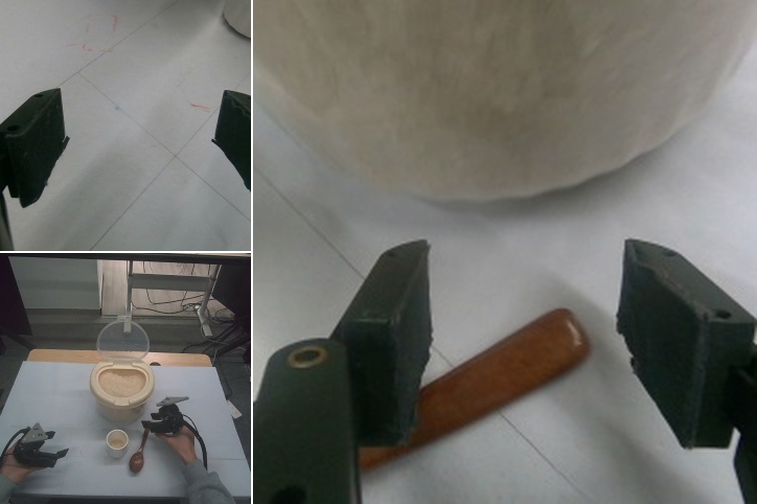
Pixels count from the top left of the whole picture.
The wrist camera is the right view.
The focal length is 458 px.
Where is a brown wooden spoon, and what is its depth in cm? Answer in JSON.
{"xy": [483, 383], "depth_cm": 11.9}
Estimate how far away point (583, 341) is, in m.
0.12
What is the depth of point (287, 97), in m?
0.10
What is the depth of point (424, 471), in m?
0.12
